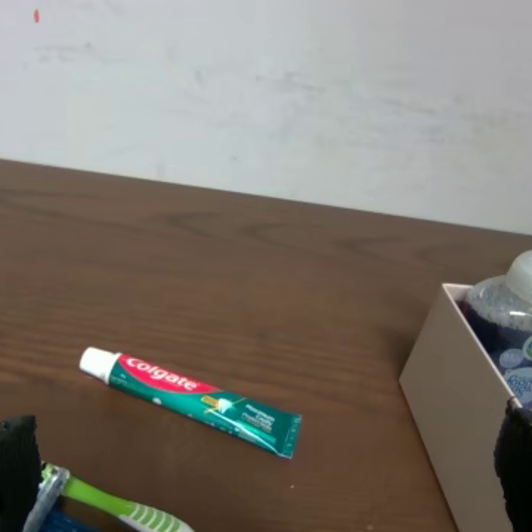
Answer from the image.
To be aimed dead at the green-and-white toothbrush, I should move in my camera view down.
Seen from the wrist camera, the green-and-white toothbrush is offset from the fingertips by 3.0 inches to the left.
The gap between the jaw tips and the toothpaste tube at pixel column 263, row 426 is about 8.2 inches.
Counting only the direction the gripper points, the green-and-white toothbrush is ahead of the jaw tips by 3.5 inches.
